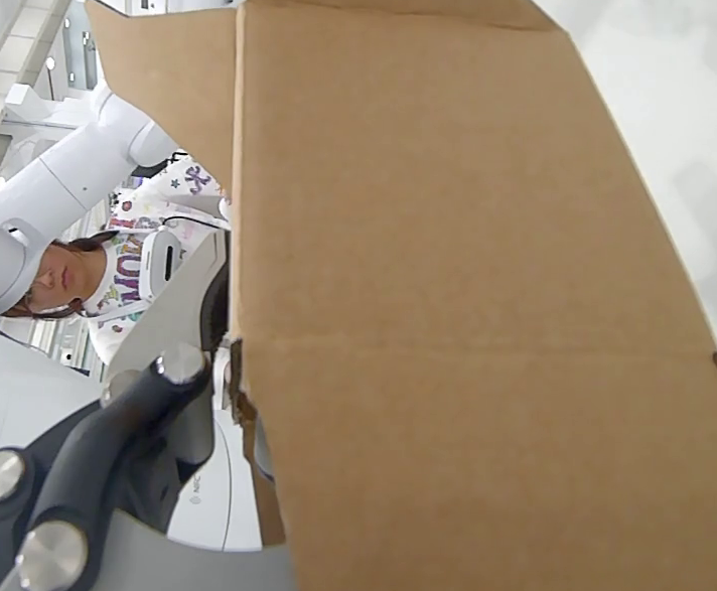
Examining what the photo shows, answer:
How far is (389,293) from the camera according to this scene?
75 millimetres

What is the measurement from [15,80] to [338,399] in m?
7.12

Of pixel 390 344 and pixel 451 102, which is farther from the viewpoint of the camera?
pixel 451 102

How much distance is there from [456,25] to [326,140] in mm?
47

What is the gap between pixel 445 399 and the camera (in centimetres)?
7.0

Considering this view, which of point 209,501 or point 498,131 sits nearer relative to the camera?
point 498,131

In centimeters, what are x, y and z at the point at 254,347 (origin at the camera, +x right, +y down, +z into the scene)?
(-1.4, 0.7, 6.7)

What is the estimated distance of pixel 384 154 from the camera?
8.6 cm

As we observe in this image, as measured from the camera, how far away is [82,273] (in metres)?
0.85

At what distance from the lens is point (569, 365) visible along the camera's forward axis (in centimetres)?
7.8

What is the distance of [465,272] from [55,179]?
0.55 metres

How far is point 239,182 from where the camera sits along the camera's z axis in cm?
7.7

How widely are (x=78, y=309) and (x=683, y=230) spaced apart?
936mm

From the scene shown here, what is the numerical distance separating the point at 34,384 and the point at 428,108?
1.545ft

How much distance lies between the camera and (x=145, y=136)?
485 mm

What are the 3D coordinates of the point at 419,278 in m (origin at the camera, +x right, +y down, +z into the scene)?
(0.009, -0.003, 0.077)

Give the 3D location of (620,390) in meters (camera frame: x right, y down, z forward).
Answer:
(0.037, 0.013, 0.079)

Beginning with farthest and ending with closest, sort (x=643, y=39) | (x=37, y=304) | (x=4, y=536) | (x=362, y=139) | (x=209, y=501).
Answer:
1. (x=37, y=304)
2. (x=209, y=501)
3. (x=643, y=39)
4. (x=362, y=139)
5. (x=4, y=536)

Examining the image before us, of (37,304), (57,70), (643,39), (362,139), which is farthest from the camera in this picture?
(57,70)

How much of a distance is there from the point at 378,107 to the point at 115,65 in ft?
0.28

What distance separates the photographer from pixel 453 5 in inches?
4.08

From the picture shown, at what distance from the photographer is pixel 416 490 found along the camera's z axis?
64 millimetres

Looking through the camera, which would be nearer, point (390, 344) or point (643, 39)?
point (390, 344)
